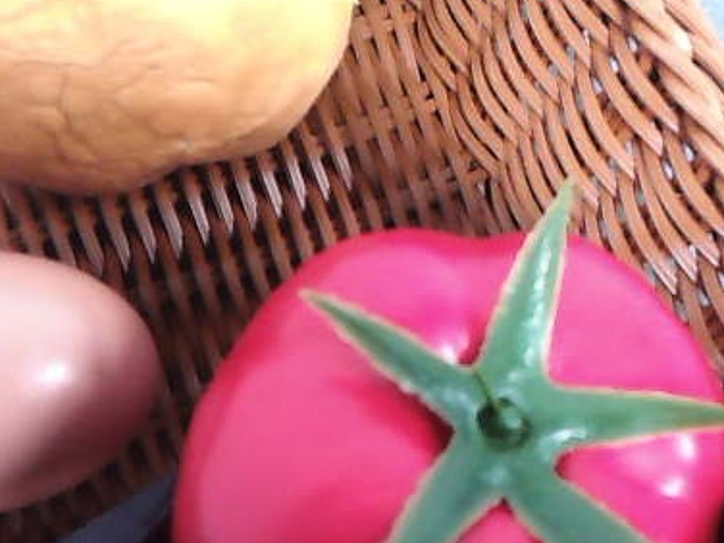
Looking at pixel x=644, y=52 and pixel x=309, y=472, the camera sits closer to pixel x=309, y=472.
Compared with pixel x=318, y=439, pixel x=322, y=31 is farther from the lens by 6.3 cm.
The distance between the lens and the tomato at pixel x=461, y=491 is 9.2 cm.
The picture puts pixel x=507, y=2 at a depth of 16.9 cm.
The camera's distance to pixel x=151, y=24 is greater than its distance to pixel x=488, y=284 by 3.4 cm.
